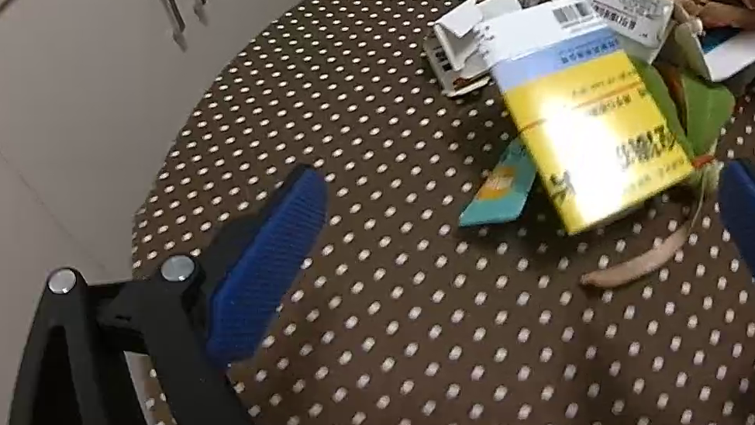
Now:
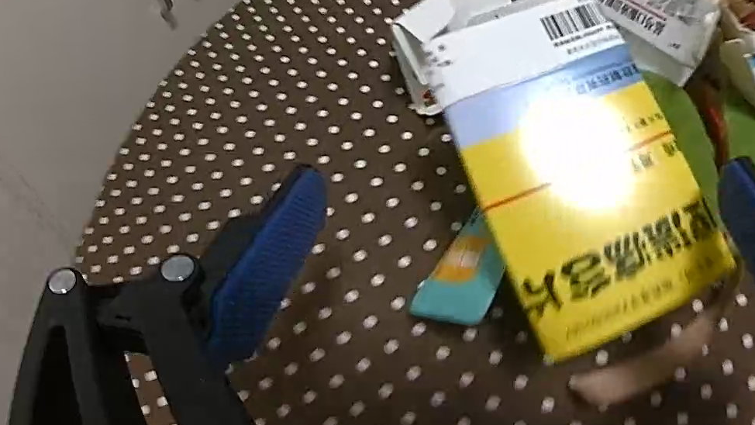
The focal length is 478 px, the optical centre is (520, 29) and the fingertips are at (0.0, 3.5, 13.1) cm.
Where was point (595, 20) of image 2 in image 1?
[589, 12]
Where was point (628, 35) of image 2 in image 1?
[611, 26]
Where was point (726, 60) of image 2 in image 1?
[681, 41]
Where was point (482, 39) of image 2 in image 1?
[514, 21]
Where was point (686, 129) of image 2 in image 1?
[654, 90]
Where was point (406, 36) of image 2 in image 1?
[444, 33]
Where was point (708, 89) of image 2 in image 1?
[669, 67]
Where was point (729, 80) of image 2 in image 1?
[685, 59]
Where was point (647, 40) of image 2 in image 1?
[624, 34]
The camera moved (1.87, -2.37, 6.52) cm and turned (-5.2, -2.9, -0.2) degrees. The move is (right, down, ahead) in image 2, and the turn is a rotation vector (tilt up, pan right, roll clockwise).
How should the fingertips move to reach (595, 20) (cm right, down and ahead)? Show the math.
In image 1: (589, 12)
Lens distortion: small
Corrected for the turn = (589, 12) rotated by (5.2, 2.9, 0.2) degrees = (615, -32)
Shift in y = -32 - 20 = -52 px
Pixels from centre = -32 - 29 = -61 px
Depth = (focal length × move down - pixels from centre × move ahead) / shift = (478 × (-2.37) - (-61) × 6.52) / (-52) = (-1132.86 - (-397.72)) / (-52) = -735.14 / (-52) = 14.1 cm
Right of the camera = (x - centre x) × depth / focal length = (595 - 520) × 14.1 / 478 = 2.2 cm
Down from the camera = (y - centre y) × depth / focal length = (20 - 29) × 14.1 / 478 = -0.3 cm
From the fingertips = (right, down, depth) - fingertips = (2.2, -0.3, 14.1) - (0.0, 3.5, 13.1) = (2.2, -3.8, 1.0) cm
Would the fingertips close on that exact spot? no
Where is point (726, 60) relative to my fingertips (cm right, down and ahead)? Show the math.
In image 1: (681, 41)
Lens distortion: small
Corrected for the turn = (681, 41) rotated by (5.2, 2.9, 0.2) degrees = (709, -2)
Shift in y = -2 - 60 = -62 px
Pixels from centre = -2 - 29 = -31 px
Depth = (focal length × move down - pixels from centre × move ahead) / shift = (478 × (-2.37) - (-31) × 6.52) / (-62) = (-1132.86 - (-202.12)) / (-62) = -930.74 / (-62) = 15.0 cm
Right of the camera ≈ 7.0 cm
Down from the camera ≈ 1.0 cm
From the fingertips = (right, down, depth) - fingertips = (7.0, 1.0, 15.0) - (0.0, 3.5, 13.1) = (7.0, -2.5, 1.9) cm
Would the fingertips close on that exact spot? no
